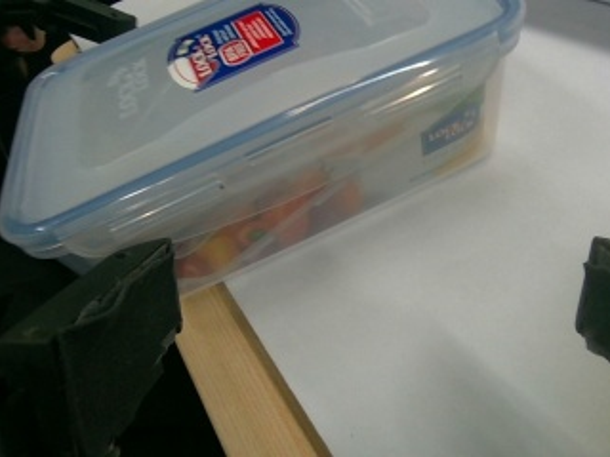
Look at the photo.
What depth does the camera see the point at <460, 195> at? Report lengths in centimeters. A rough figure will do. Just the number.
18

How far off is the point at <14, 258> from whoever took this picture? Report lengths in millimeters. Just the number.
229

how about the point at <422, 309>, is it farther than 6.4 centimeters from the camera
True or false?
true

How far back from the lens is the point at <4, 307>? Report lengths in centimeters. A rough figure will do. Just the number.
21

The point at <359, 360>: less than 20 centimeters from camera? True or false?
true

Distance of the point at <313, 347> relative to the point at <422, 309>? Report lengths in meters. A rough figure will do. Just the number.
0.04

